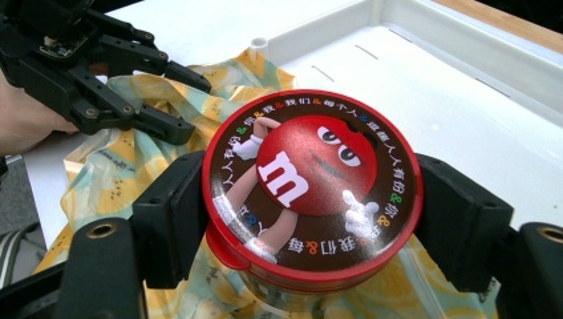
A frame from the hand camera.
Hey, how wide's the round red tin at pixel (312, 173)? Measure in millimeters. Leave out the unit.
63
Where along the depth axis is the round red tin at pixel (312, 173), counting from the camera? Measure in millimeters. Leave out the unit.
85
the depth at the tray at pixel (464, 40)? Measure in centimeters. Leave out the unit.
29.0
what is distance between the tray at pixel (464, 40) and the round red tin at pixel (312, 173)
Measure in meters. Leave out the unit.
0.298
